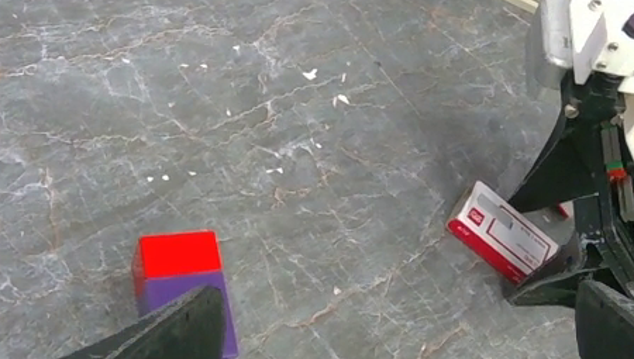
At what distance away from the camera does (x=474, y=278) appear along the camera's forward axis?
0.354 m

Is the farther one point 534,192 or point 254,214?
point 534,192

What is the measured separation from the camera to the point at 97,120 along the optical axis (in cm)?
32.4

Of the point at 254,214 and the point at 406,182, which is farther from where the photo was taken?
the point at 406,182

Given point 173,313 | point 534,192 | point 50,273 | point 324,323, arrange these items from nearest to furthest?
point 173,313
point 50,273
point 324,323
point 534,192

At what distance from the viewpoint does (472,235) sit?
1.159ft

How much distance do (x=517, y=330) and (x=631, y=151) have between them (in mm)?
139

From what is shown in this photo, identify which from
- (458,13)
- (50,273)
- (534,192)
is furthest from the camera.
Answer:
(458,13)

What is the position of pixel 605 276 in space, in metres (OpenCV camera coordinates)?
(0.141, 0.047, 0.279)

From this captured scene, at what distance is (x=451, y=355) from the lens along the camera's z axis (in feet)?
1.057

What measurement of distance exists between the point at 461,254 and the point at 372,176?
71 millimetres

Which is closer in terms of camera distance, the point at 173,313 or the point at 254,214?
the point at 173,313

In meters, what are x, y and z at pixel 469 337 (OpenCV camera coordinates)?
(0.087, 0.089, 0.332)

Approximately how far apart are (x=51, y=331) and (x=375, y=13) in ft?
0.957

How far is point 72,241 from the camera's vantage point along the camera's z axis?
0.947ft

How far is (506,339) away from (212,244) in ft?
0.593

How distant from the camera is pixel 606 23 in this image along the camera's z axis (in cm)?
22.3

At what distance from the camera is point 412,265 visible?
343 millimetres

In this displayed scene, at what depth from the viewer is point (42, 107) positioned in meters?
0.317

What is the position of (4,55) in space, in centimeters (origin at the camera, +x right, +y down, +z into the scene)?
(-14.9, -5.9, 32.4)

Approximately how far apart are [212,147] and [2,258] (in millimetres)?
111

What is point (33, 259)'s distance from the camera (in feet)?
0.917
